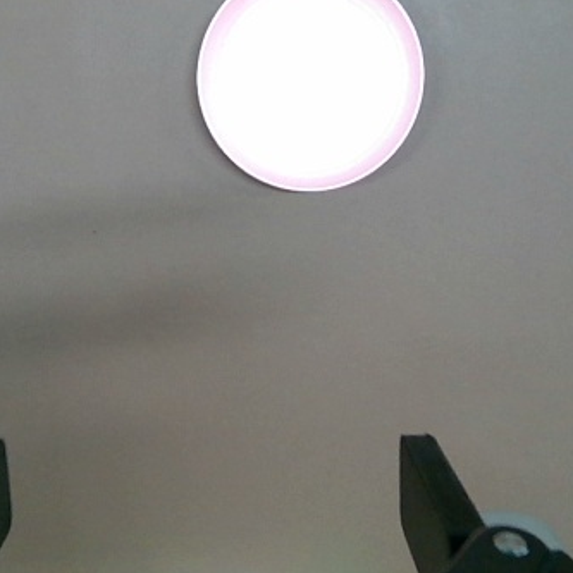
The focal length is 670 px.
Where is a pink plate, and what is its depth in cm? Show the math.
Location: (310, 57)
Edge pixels: (198, 75), (422, 75)
Size in the image = 422 - 198 = 224 px
Physical size: about 19.5 cm
Distance = focal length * physical size / size in the image = 670 * 19.5 / 224 = 58.3 cm
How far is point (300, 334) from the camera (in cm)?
63.6
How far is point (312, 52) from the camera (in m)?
0.59
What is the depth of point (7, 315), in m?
0.63
